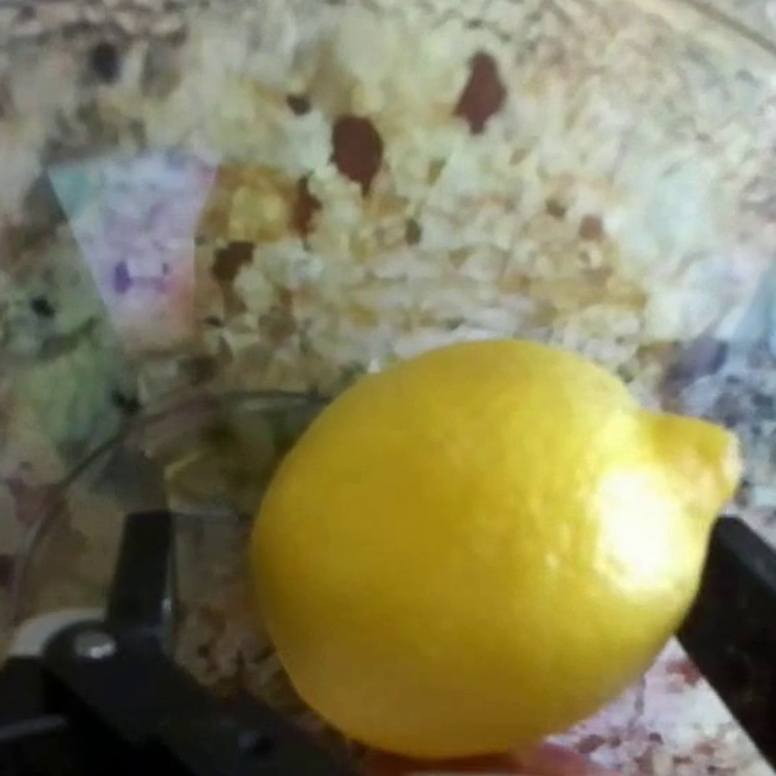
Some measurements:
The distance from the camera to the yellow lemon at column 476, row 545 is 5.3 inches.
The yellow lemon at column 476, row 545 is approximately 2.3 inches in width.
